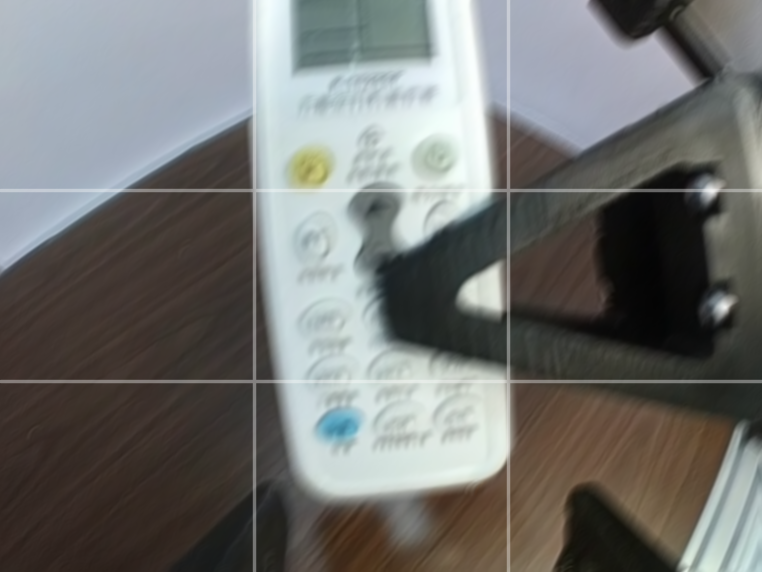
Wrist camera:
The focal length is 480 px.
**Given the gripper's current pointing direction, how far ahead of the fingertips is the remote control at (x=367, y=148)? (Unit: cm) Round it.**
Around 3 cm.

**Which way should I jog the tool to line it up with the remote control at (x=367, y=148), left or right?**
Left.

